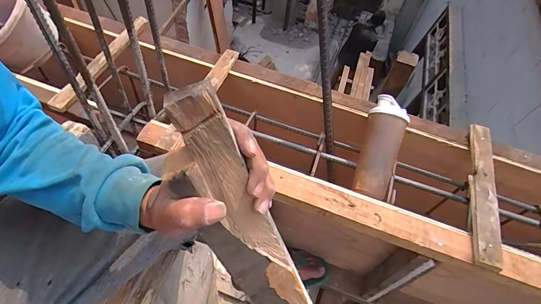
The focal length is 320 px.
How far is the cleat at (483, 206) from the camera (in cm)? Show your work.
Edges: (477, 125), (488, 268)
Physical span ≈ 28.3 cm
Span in pixels = √((488 - 477)² + (268 - 125)²) = 143 px
Distance = focal length × physical span / span in pixels = 320 × 28.3 / 143 = 63.3 cm
